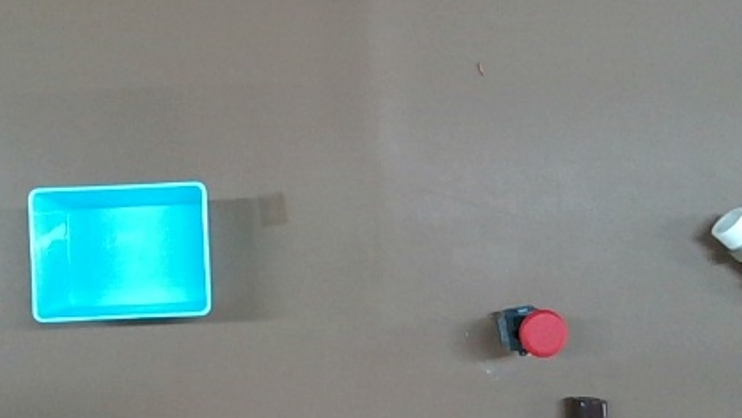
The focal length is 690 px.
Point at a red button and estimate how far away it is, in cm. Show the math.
Location: (542, 328)
Edges: (519, 333), (567, 333)
Size in pixels = 567 - 519 = 48 px
Actual size: about 3.9 cm
Depth = focal length * actual size / size in pixels = 690 * 3.9 / 48 = 56.1 cm
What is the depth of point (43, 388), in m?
0.619
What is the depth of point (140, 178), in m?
0.624
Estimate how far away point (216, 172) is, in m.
0.625
